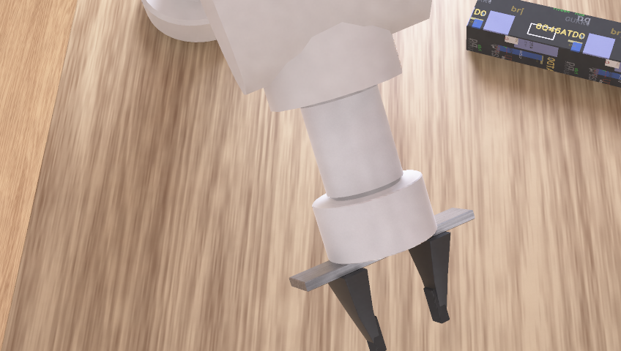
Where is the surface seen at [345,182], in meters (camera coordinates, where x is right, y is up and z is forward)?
(0.020, -0.004, 0.554)

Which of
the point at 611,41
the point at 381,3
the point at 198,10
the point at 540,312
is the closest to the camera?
the point at 381,3

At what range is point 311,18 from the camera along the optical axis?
0.513m

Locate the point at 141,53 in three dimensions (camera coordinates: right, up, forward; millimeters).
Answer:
(-176, 127, 1015)

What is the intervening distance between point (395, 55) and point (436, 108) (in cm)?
39.1

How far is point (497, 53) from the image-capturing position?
0.947 m

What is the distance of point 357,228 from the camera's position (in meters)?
0.548

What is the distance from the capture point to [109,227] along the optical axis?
91.3 cm

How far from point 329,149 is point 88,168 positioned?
457mm

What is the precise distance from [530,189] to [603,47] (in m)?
0.151

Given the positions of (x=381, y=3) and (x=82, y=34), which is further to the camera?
(x=82, y=34)

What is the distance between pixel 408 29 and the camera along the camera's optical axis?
3.231 ft

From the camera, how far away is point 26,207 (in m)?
2.006

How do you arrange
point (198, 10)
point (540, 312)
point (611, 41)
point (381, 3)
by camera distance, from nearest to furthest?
point (381, 3), point (540, 312), point (611, 41), point (198, 10)

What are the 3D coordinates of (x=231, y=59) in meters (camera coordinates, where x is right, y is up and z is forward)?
(-0.044, 0.065, 0.543)

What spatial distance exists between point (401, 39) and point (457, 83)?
7.8 centimetres

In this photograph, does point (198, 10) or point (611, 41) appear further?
point (198, 10)

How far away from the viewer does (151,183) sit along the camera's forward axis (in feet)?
3.057

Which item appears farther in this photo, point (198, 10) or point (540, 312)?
point (198, 10)

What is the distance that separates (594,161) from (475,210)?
4.66 inches

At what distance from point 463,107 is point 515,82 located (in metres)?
0.057

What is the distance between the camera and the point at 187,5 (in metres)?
0.993

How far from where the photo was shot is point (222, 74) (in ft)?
3.239
